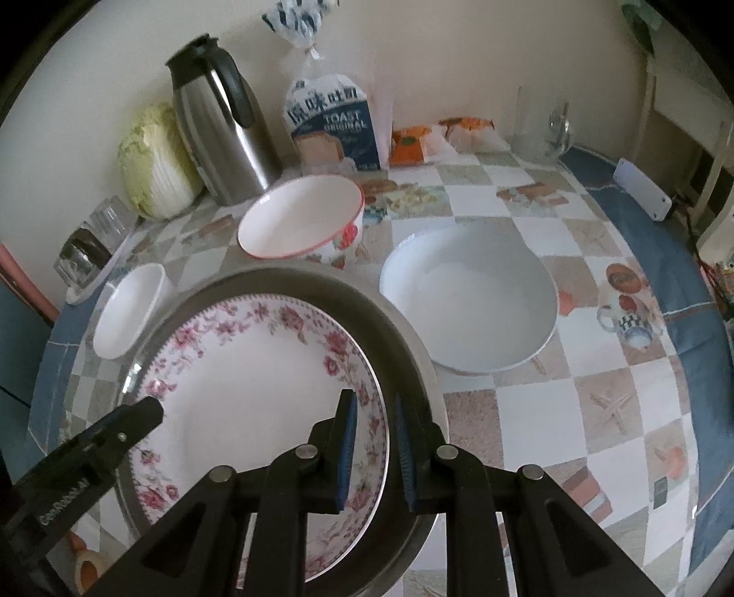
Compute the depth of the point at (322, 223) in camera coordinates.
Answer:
I'd estimate 10.9 inches.
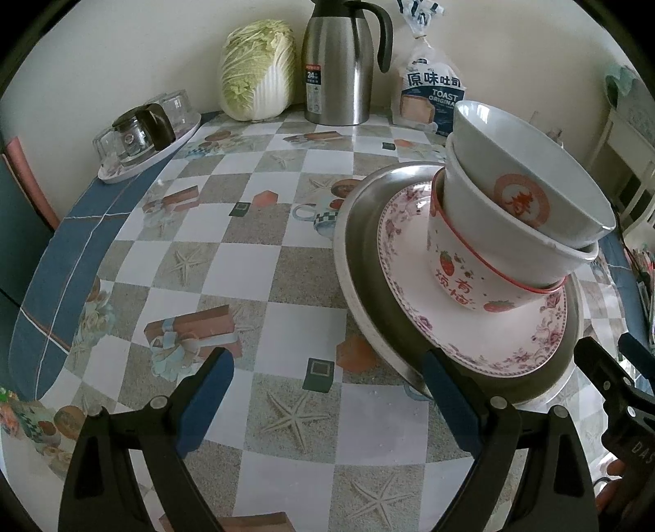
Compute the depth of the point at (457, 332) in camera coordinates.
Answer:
I'd estimate 6.1 inches.
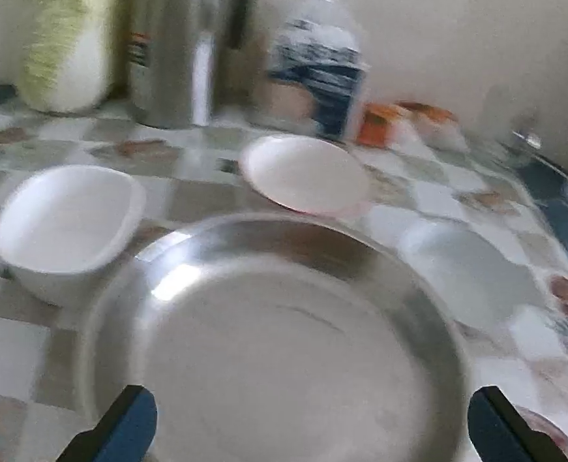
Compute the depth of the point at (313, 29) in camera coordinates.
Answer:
I'd estimate 16.5 inches.
